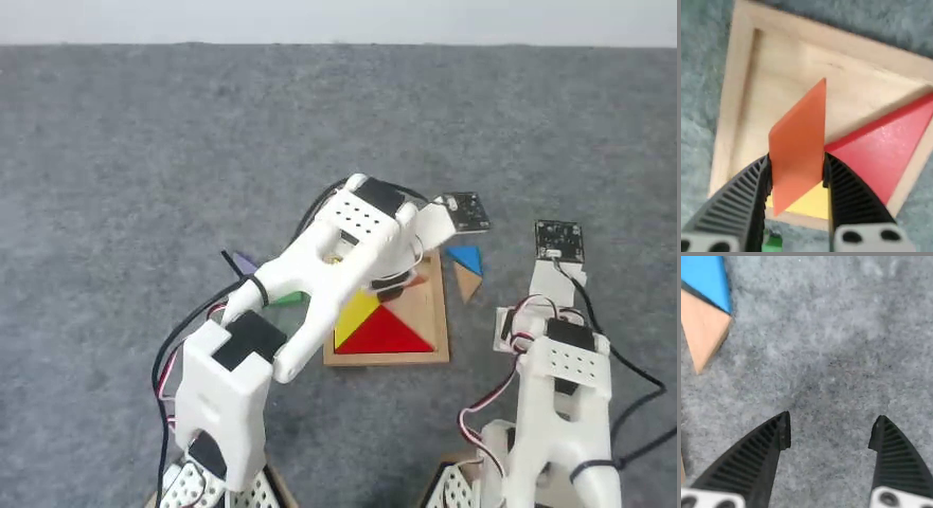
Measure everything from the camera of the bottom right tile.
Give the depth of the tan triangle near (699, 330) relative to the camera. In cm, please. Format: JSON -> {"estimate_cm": 12.2}
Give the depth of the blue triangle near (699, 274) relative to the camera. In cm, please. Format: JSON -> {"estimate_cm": 12.1}
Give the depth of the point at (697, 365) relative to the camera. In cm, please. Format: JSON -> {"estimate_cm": 12.3}
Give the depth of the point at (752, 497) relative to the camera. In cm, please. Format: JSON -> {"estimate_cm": 7.6}
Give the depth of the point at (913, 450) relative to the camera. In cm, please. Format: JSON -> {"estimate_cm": 9.6}
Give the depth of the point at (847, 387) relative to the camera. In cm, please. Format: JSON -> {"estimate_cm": 13.6}
